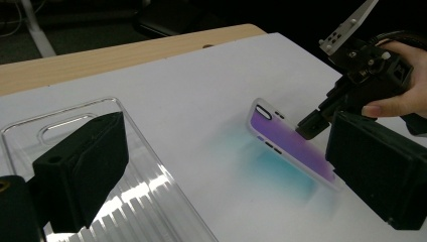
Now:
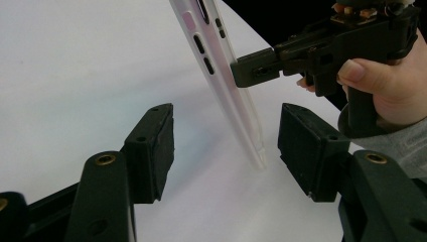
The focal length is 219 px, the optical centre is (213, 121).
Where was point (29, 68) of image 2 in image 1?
[166, 110]
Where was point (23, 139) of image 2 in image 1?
[175, 159]
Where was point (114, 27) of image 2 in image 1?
[207, 73]
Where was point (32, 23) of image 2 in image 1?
[160, 79]
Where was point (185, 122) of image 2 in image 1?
hidden
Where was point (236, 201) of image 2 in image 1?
[325, 204]
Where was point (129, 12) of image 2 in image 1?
[213, 59]
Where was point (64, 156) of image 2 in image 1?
[200, 169]
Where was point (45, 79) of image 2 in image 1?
[176, 117]
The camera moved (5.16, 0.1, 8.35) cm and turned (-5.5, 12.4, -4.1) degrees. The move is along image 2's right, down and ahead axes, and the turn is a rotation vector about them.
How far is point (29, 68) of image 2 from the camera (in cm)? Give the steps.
In image 1: (166, 110)
Lens distortion: small
Corrected for the turn = (166, 110) rotated by (5.5, -12.4, 4.1) degrees = (114, 82)
Disparity in x = 114 - 29 = 85 px
Pixels from centre = 114 - 213 = -99 px
Depth = (focal length × move right - pixels from centre × move ahead) / disparity = (219 × 5.16 - (-99) × 8.35) / 85 = (1130.04 - (-826.65)) / 85 = 1956.69 / 85 = 23.0 cm
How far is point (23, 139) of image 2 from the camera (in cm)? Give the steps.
In image 1: (175, 159)
Lens distortion: small
Corrected for the turn = (175, 159) rotated by (5.5, -12.4, 4.1) degrees = (122, 135)
Disparity in x = 122 - 23 = 99 px
Pixels from centre = 122 - 213 = -91 px
Depth = (focal length × move right - pixels from centre × move ahead) / disparity = (219 × 5.16 - (-91) × 8.35) / 99 = (1130.04 - (-759.85)) / 99 = 1889.89 / 99 = 19.1 cm
